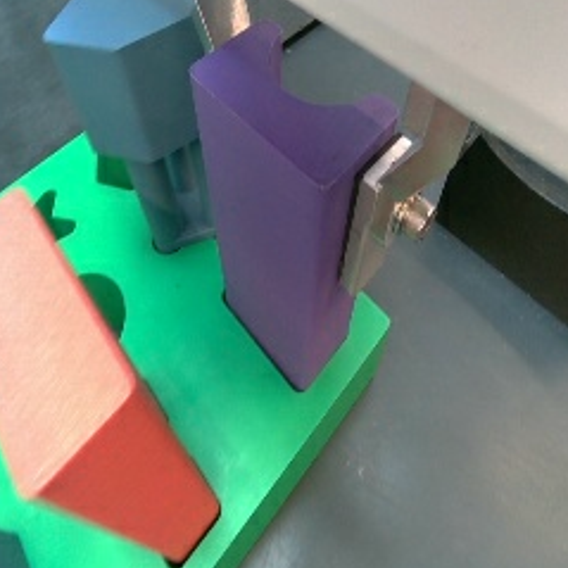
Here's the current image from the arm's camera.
green board visible? yes
Depth reading at the red-orange block located at (79, 379)? Give it in inches. about 3.0 in
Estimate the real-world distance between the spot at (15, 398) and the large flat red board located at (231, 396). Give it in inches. This photo doesn't show any large flat red board.
Estimate the distance between the camera and the blue-grey pentagon column. Give it in inches. about 5.5 in
